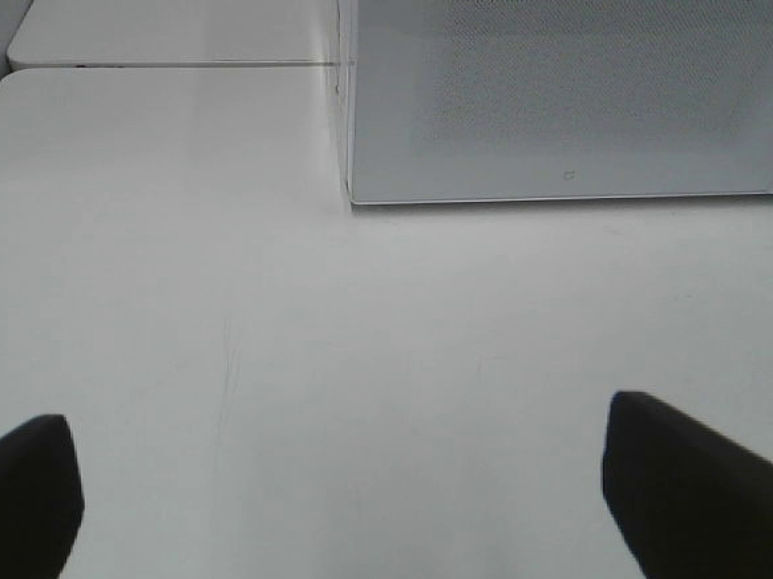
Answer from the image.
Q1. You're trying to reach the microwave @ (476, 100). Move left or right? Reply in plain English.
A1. With respect to the fingers, the microwave @ (476, 100) is located on the right.

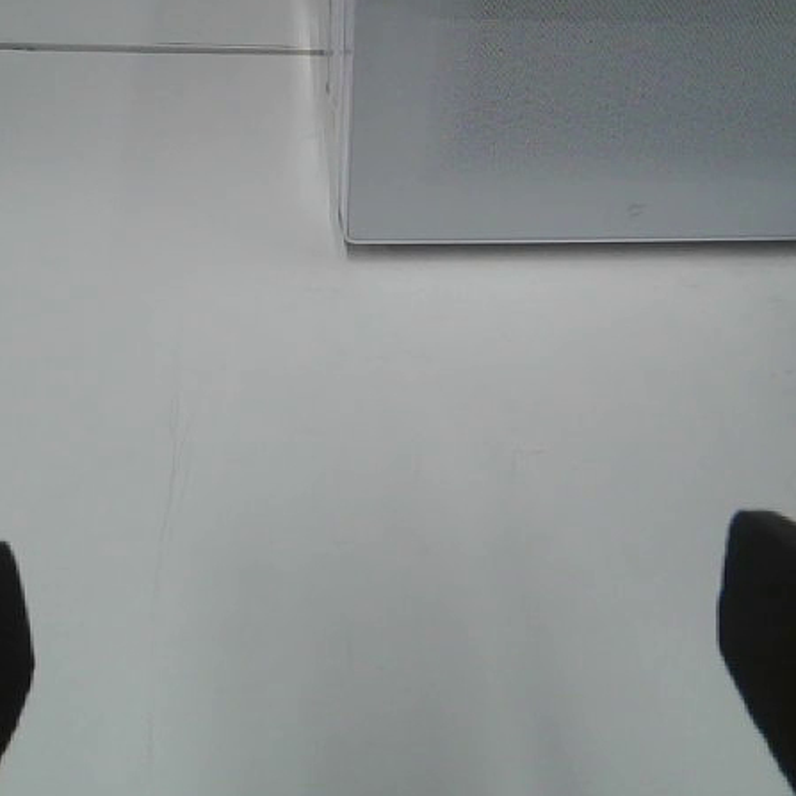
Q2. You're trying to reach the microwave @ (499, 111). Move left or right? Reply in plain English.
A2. With respect to the fingers, the microwave @ (499, 111) is located on the right.

